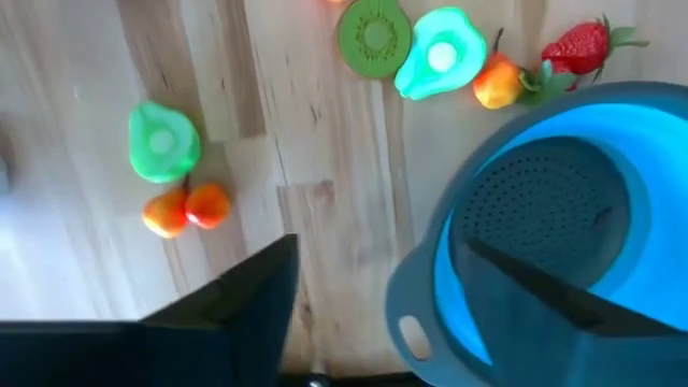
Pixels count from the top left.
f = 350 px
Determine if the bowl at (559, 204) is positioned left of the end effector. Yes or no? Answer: no
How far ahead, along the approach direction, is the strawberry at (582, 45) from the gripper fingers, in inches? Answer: Still 5.6 inches.
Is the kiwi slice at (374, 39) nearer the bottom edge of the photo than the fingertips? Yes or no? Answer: No.
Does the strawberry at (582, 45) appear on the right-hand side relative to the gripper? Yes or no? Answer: yes
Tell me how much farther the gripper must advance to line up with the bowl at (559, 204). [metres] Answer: Roughly 0.150 metres ahead of the tips.
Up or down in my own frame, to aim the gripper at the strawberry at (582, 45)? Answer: Shift up.
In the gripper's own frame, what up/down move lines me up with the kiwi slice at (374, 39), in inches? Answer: It's 2.9 inches up in the gripper's frame.
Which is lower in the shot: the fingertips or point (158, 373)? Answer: Point (158, 373) is lower in the shot.
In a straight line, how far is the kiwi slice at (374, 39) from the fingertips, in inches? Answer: 6.0 inches.
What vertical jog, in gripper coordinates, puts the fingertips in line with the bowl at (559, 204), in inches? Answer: You'd move 1.6 inches down.
